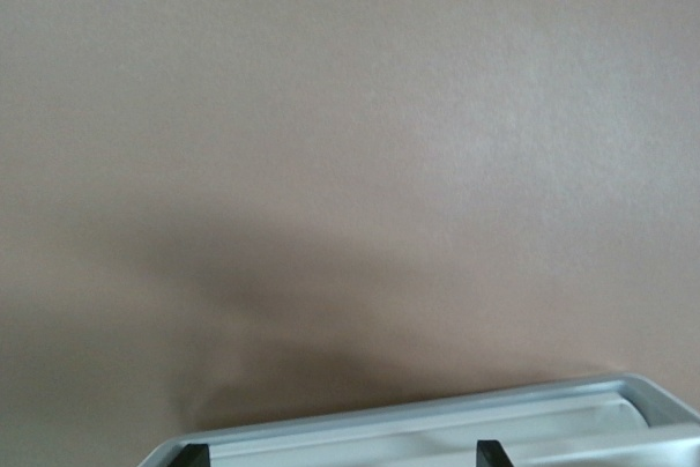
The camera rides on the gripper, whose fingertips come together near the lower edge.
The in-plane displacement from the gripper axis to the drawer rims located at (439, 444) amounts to 4.5 centimetres right and 2.9 centimetres down.
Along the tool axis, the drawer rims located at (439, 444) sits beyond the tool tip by 6.9 centimetres.
